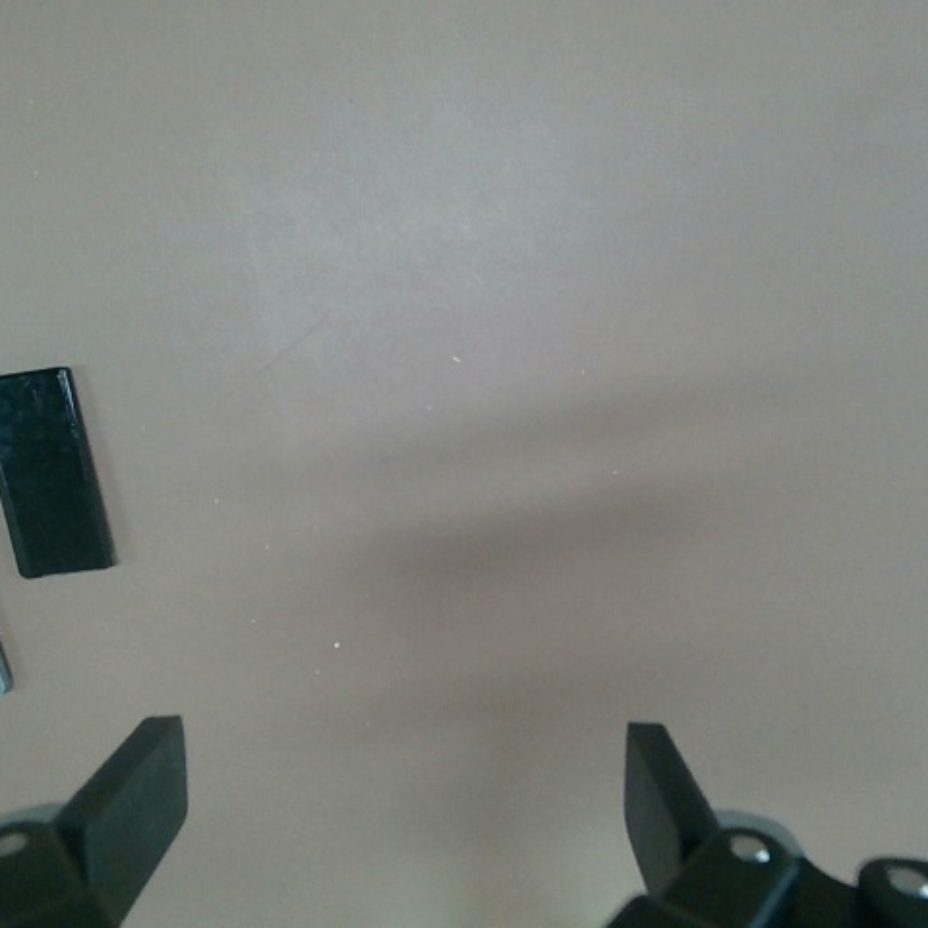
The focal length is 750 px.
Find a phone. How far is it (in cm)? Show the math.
Location: (43, 470)
Edge pixels: (20, 373), (70, 573)
Size in pixels = sqrt((70 - 20)^2 + (573 - 373)^2) = 206 px
Actual size ≈ 15.9 cm
Distance from the camera = focal length * actual size / size in pixels = 750 * 15.9 / 206 = 57.9 cm
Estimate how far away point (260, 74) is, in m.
0.516
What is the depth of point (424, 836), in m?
0.639
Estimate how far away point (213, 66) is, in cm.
51.5
